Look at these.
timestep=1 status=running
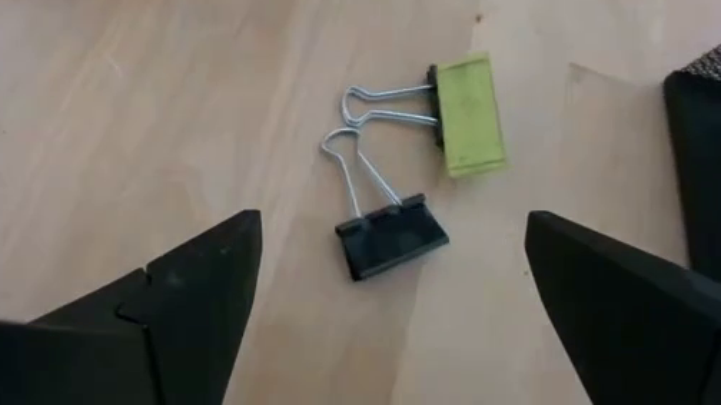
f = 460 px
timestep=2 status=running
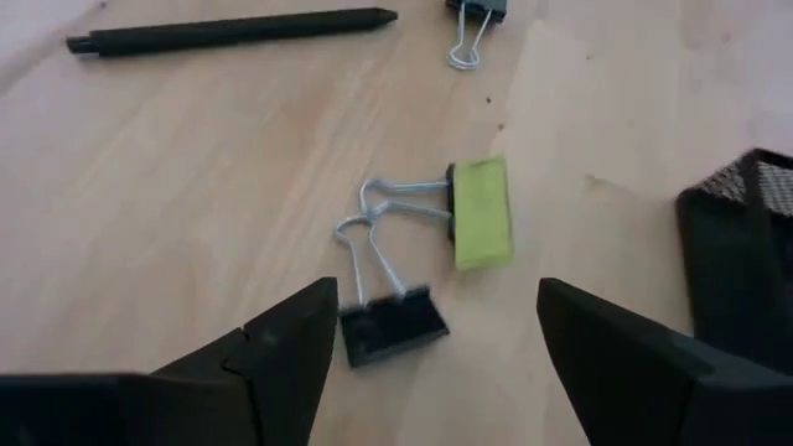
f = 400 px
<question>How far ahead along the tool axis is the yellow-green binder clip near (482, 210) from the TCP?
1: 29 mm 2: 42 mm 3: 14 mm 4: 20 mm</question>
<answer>2</answer>
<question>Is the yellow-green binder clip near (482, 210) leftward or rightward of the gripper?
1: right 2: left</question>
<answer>1</answer>
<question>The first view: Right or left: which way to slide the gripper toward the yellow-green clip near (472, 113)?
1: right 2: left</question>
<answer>1</answer>
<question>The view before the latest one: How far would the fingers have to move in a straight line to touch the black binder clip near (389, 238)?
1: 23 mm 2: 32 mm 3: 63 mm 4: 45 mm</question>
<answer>4</answer>
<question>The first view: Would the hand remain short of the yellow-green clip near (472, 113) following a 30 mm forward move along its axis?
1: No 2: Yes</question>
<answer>2</answer>
